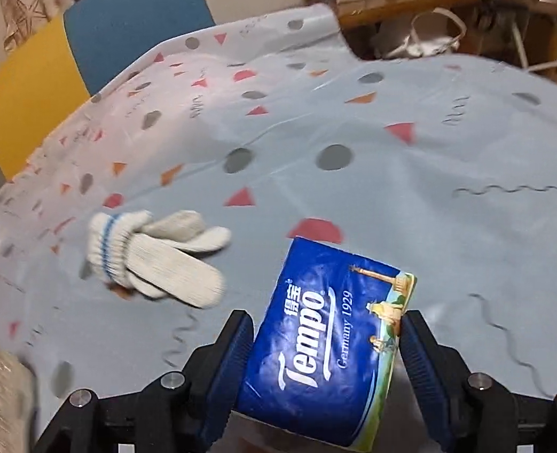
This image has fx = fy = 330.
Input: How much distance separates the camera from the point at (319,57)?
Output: The camera is 517 millimeters from the point at (319,57).
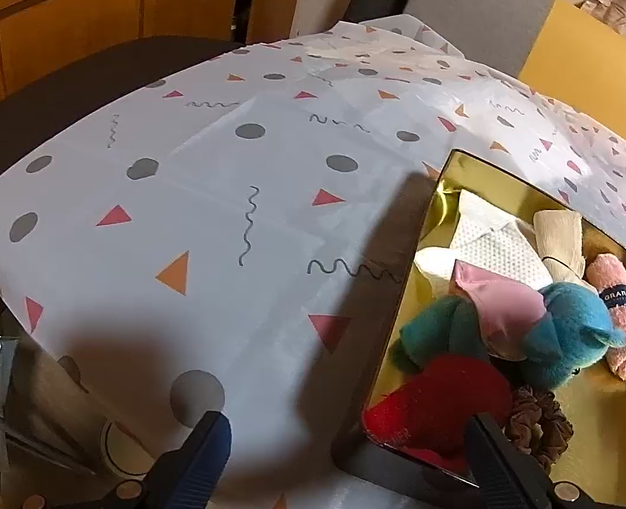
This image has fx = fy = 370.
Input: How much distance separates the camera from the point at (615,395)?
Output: The camera is 203 millimeters from the point at (615,395).
